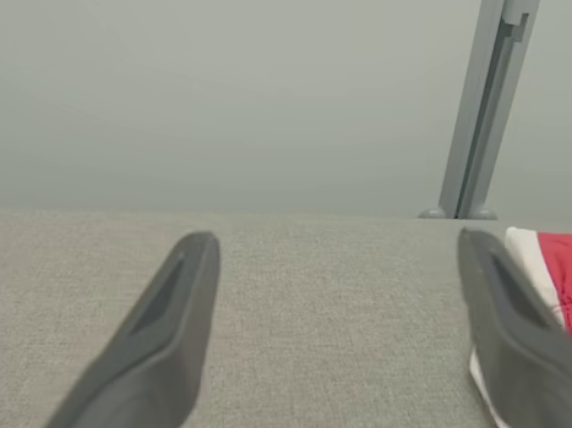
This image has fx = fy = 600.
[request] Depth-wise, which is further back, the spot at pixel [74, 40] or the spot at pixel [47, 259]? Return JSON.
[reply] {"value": "spot at pixel [74, 40]"}
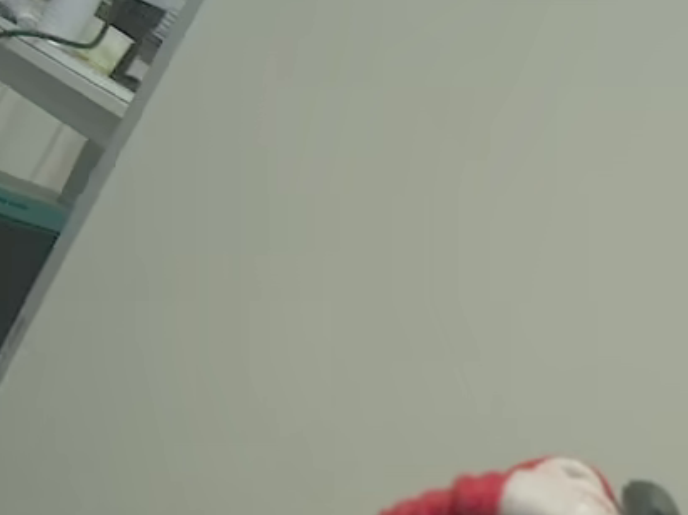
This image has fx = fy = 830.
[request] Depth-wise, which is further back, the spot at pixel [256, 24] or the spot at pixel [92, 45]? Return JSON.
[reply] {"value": "spot at pixel [92, 45]"}
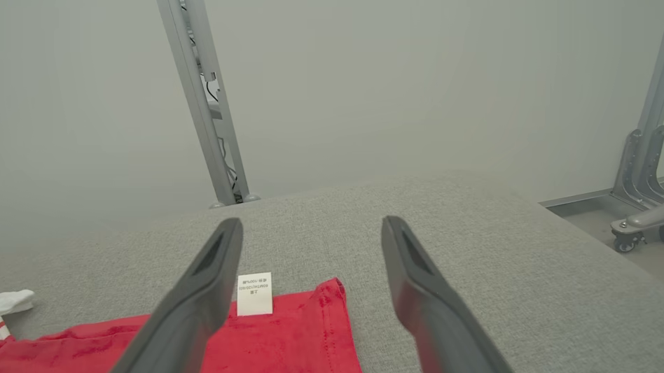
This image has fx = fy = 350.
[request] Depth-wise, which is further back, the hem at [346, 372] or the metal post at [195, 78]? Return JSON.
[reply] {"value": "metal post"}
